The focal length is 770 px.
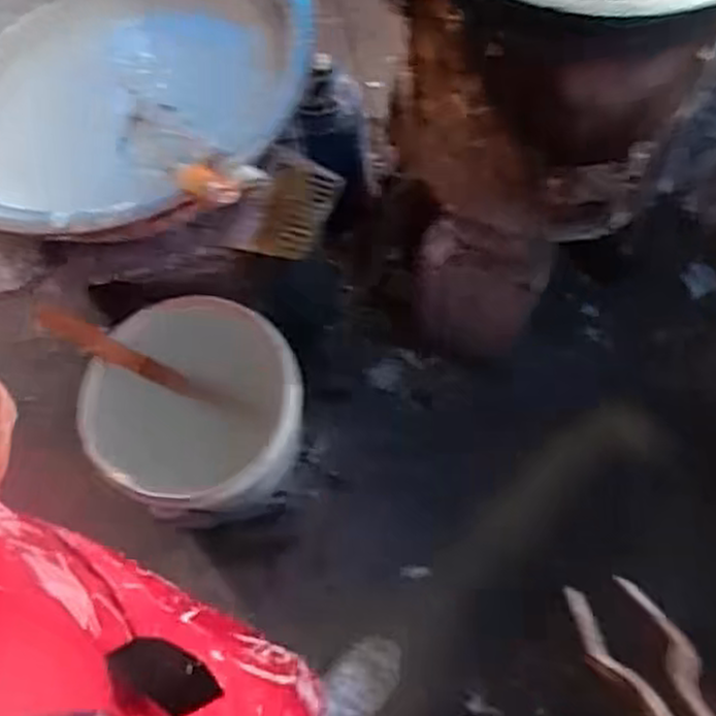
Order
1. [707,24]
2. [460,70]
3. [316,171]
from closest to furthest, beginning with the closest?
[707,24] → [460,70] → [316,171]

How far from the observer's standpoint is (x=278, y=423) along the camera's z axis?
96.7cm

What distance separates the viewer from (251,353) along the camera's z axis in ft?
3.23

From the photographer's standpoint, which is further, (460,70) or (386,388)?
(386,388)

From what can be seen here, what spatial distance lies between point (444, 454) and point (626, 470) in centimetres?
30.7

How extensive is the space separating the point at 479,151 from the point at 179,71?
1.375ft

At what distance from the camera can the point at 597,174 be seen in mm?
856

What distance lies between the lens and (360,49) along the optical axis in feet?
5.82

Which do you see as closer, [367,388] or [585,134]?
[585,134]

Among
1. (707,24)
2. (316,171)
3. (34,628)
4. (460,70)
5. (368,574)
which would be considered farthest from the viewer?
(368,574)

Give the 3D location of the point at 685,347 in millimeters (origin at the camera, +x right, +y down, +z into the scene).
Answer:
(614, -24, 1454)

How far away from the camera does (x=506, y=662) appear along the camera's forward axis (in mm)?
1285

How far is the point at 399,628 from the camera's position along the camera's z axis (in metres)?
1.32

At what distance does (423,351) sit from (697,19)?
0.86 meters

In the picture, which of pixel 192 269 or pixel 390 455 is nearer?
pixel 192 269

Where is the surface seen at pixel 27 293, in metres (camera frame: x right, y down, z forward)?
(-0.414, -0.083, 0.970)

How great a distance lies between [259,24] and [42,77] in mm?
297

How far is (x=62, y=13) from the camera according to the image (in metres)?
1.03

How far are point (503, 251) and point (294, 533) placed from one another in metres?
0.62

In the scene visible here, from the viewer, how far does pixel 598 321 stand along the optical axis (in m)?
1.51

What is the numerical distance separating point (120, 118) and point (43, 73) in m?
0.15

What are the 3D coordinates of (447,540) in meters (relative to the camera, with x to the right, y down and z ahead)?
(0.151, 0.302, 1.353)

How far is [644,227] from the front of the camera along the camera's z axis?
124.4cm
